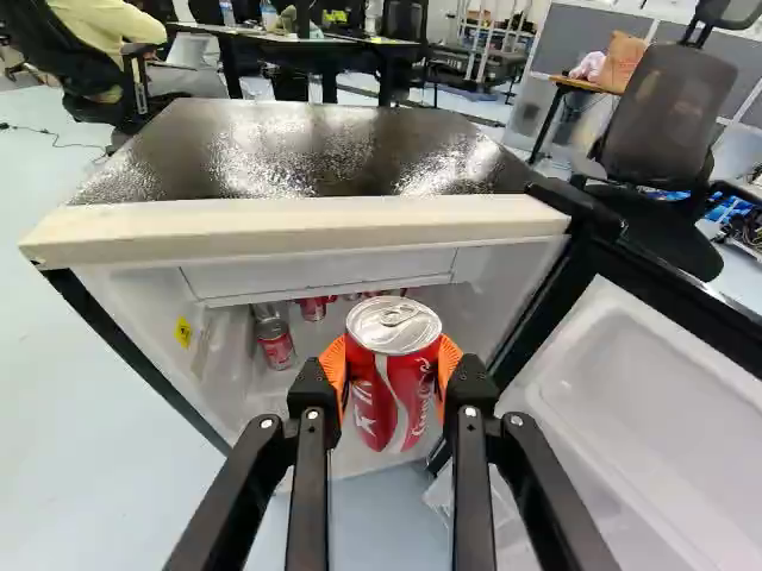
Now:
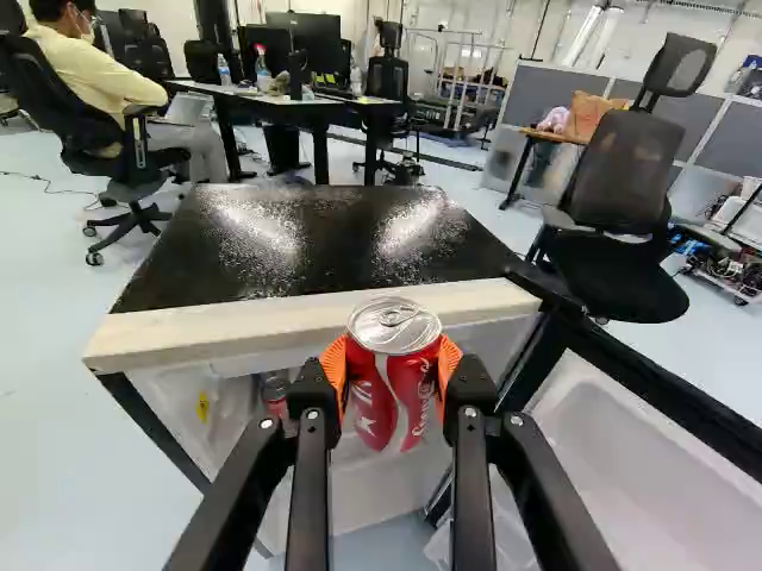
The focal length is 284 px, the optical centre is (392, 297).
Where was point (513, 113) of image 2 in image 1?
[543, 60]
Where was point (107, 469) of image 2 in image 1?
[119, 411]
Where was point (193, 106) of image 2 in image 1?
[195, 48]
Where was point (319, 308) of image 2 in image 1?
[302, 210]
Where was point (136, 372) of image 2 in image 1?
[85, 270]
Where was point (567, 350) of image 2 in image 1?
[597, 276]
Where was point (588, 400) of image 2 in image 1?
[616, 334]
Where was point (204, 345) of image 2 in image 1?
[161, 239]
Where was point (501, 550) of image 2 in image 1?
[503, 498]
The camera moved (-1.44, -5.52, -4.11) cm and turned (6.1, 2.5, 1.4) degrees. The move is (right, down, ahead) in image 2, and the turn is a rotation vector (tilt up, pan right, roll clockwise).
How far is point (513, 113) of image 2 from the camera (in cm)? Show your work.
Match in image 1: (543, 60)
Lens distortion: small
Without the rotation = (543, 60) rotated by (-6.1, -2.5, -1.4) degrees = (512, 108)
Disparity in y = 108 − 113 = -5 px, too small to triangulate
Depth by eye ≈ 288.7 cm
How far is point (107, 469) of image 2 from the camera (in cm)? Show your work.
Match in image 1: (119, 411)
Lens distortion: too large to triangulate
Depth by eye ≈ 80.0 cm
